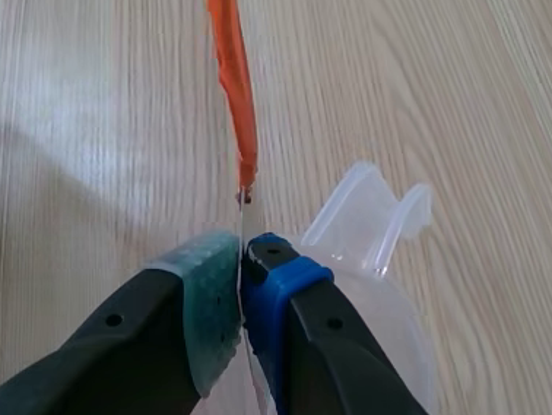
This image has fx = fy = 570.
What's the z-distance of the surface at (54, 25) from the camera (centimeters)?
39.7
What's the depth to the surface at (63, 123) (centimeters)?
35.6
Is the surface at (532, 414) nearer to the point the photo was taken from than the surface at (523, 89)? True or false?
true
